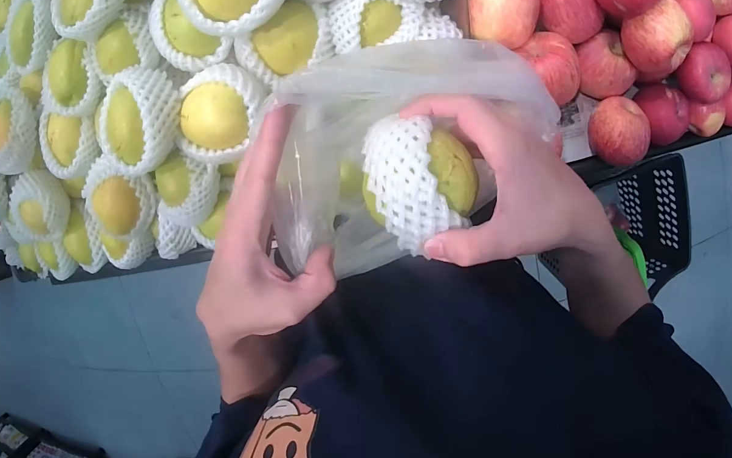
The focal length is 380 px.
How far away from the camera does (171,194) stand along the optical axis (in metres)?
0.335

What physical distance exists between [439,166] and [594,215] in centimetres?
11.7

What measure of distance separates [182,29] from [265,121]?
0.584ft

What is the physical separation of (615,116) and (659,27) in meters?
0.113

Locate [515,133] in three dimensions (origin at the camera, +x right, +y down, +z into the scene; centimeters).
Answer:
(8.9, -5.6, 20.7)

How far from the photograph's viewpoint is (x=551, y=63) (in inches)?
12.13

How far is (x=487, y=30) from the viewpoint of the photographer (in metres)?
0.306

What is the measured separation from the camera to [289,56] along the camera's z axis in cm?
29.2

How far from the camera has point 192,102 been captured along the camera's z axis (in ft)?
0.944

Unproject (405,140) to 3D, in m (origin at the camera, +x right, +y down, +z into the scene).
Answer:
(0.023, -0.050, 0.211)

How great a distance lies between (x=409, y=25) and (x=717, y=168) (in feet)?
6.954

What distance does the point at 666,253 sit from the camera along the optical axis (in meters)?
0.948

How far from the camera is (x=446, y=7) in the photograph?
0.350 metres

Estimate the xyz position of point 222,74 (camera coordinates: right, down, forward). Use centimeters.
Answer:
(-12.5, -12.3, 28.1)

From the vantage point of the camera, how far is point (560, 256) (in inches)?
10.88

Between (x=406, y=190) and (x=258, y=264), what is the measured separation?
94mm

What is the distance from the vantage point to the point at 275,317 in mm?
222
